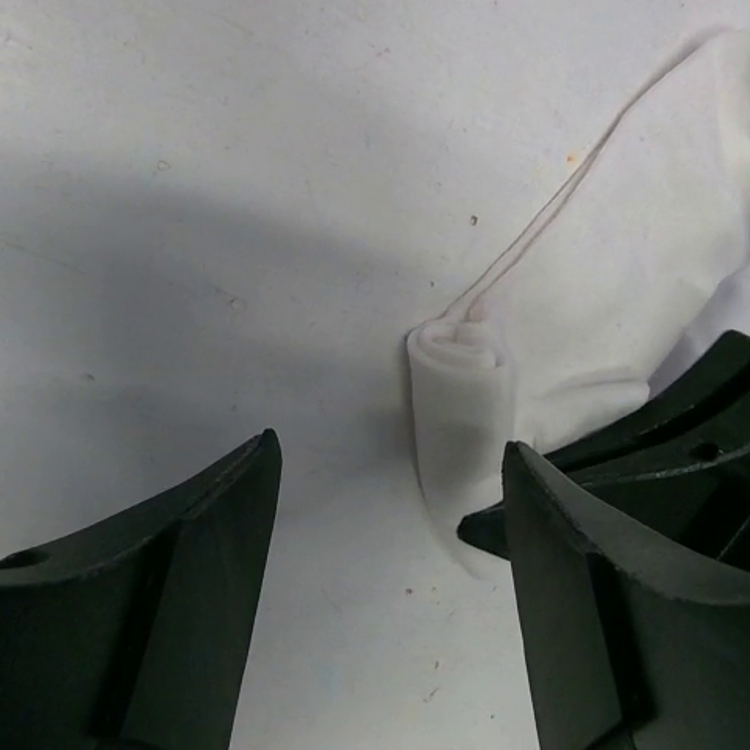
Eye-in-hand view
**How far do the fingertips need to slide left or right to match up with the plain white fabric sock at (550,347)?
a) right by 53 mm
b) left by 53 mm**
a

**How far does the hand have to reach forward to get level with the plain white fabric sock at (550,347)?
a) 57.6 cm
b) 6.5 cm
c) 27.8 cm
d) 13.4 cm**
b

